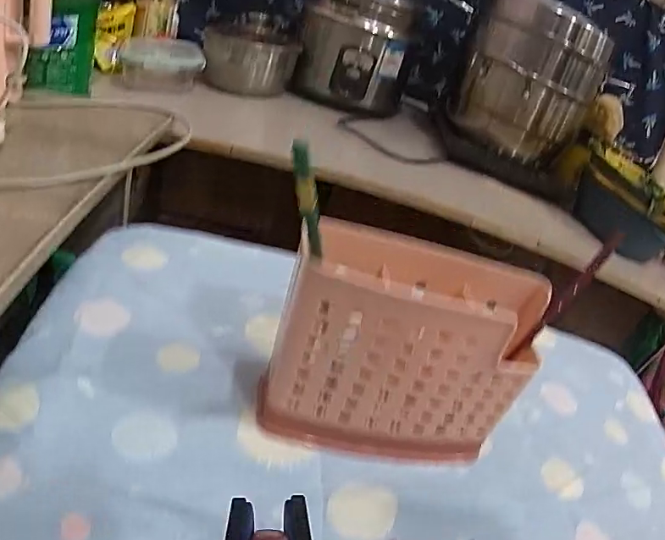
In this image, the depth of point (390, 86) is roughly 39in.
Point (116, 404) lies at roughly 13in from the camera.
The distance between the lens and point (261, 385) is 16in.
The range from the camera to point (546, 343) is 23in.
